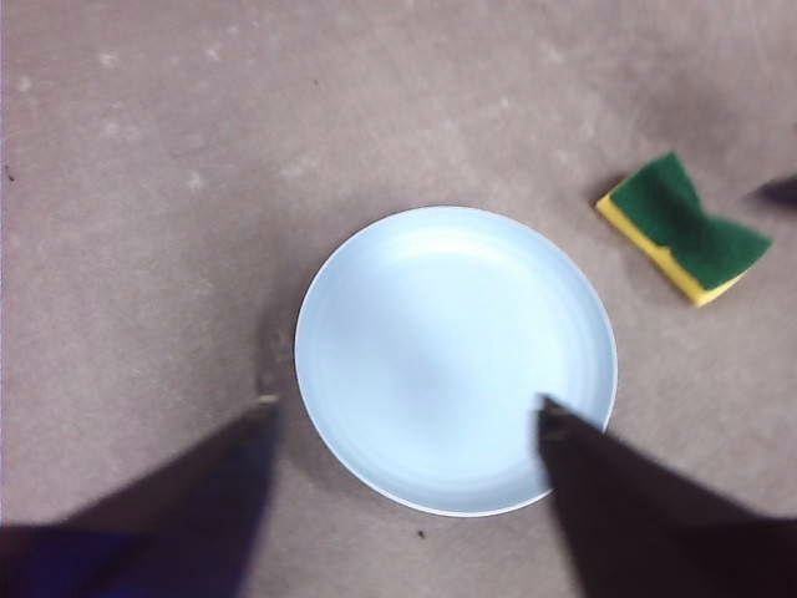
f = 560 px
Find the yellow-and-green sponge cloth near 704,252 in the image. Is the plate near 446,317 to the right or left of it?
Left.

Suppose the gripper extends 44 cm forward. Do the fingertips end up beyond the point level with the plate near 446,317? Yes or no?
Yes.

